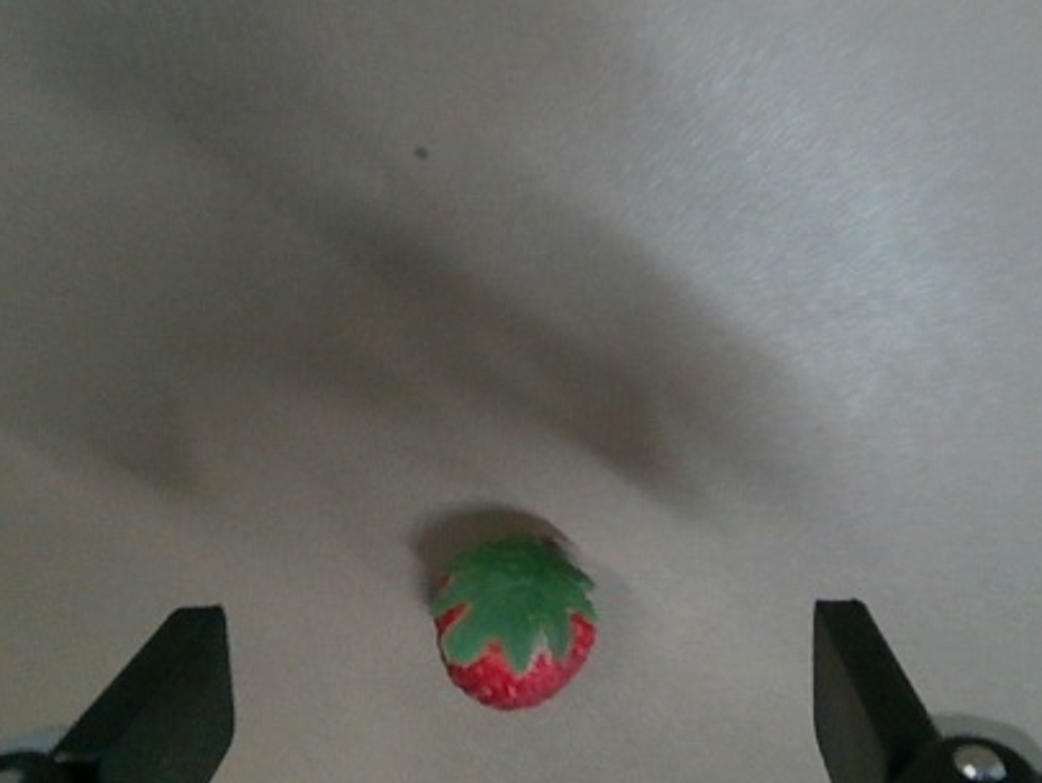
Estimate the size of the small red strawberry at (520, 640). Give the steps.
True span ≈ 2.9 cm
Edge pixels: (500, 540), (533, 703)
Span in the image = √((533 - 500)² + (703 - 540)²) = 166 px
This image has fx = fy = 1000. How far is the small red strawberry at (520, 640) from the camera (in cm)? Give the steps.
Depth = focal length · true span / span in the image = 1000 · 2.9 / 166 = 17.5 cm
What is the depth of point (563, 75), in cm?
17.9
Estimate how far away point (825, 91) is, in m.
0.181
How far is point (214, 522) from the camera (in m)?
0.196
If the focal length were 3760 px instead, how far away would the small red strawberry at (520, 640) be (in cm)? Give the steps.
Depth = focal length · true span / span in the image = 3760 · 2.9 / 166 = 65.7 cm
